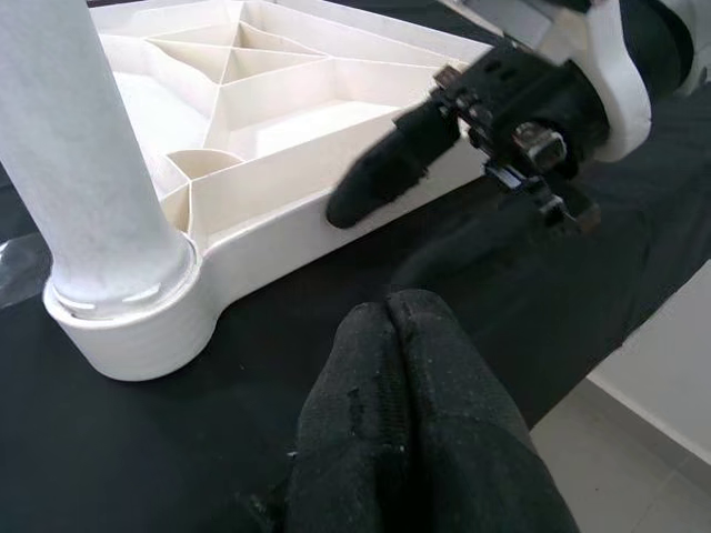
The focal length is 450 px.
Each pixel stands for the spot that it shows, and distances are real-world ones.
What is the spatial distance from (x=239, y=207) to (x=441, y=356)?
0.183 m

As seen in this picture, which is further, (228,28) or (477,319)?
(228,28)

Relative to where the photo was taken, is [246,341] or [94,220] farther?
[246,341]

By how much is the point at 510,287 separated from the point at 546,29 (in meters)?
0.120

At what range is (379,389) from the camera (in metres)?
0.064

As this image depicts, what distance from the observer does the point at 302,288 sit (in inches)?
8.71

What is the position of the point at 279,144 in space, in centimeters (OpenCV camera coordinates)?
(-5.4, -8.1, 30.5)

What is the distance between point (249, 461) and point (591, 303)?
7.85 inches

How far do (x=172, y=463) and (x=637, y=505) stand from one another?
3.125 feet

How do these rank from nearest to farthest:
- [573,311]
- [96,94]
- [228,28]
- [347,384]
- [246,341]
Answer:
[347,384]
[96,94]
[246,341]
[573,311]
[228,28]

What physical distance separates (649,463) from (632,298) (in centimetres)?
79.9

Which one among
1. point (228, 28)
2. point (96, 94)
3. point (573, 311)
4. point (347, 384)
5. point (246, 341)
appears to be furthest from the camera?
point (228, 28)

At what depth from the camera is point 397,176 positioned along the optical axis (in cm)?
20.2

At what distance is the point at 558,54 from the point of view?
0.498 feet

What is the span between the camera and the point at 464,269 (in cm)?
23.0

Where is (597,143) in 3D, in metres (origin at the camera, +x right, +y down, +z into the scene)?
(0.085, -0.043, 0.161)

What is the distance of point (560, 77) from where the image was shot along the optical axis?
0.510ft

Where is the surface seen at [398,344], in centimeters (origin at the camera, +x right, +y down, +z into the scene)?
(0.7, 1.4, 7.6)

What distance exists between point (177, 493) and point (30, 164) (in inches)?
4.46

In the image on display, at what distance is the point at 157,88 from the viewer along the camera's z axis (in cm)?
36.4

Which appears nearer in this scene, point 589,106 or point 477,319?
point 589,106

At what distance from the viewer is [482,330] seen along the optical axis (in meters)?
0.210

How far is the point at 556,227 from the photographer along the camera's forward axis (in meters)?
0.165
